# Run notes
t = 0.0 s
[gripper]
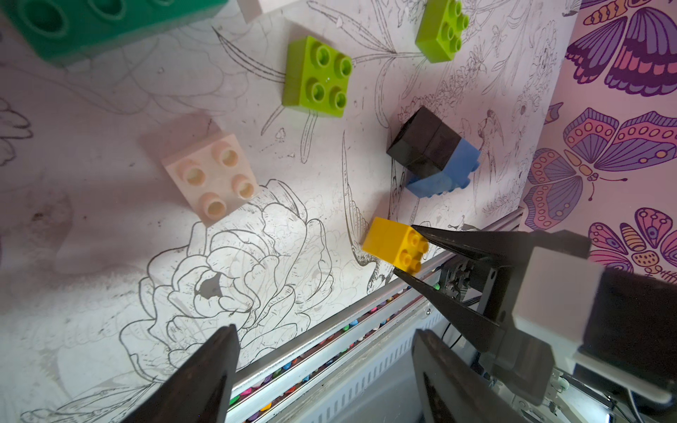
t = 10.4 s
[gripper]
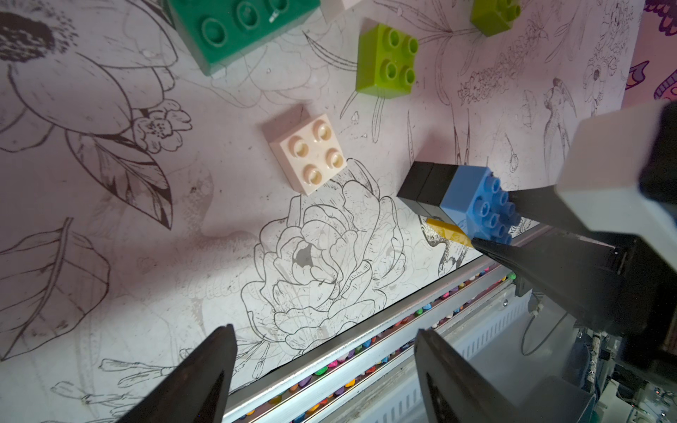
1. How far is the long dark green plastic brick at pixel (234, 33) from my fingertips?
126 millimeters.
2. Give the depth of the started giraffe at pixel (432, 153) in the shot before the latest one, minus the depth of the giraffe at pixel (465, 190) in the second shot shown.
27 millimeters.
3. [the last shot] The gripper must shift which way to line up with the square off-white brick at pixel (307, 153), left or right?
Left.
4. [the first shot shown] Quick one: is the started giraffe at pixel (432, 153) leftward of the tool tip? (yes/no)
No.
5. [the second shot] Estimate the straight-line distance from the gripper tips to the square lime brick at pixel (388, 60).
144 millimeters.
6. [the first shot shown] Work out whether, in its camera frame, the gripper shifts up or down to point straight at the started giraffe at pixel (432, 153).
Up.
